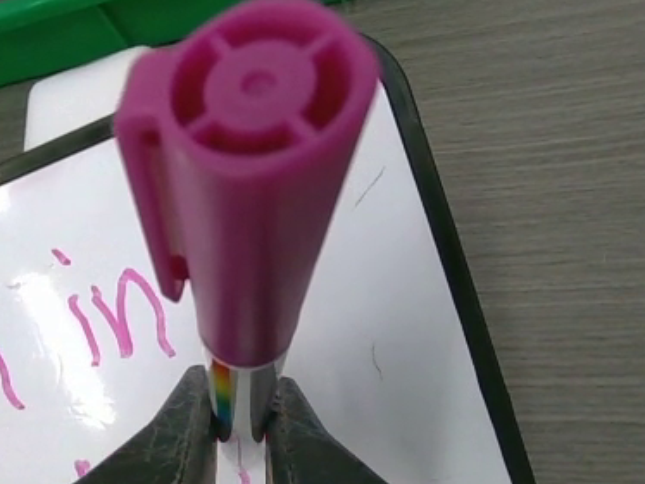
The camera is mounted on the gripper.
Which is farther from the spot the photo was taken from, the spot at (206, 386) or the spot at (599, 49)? The spot at (599, 49)
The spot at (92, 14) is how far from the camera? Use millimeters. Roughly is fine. 353 mm
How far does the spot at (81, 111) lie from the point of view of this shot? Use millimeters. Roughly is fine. 322 mm
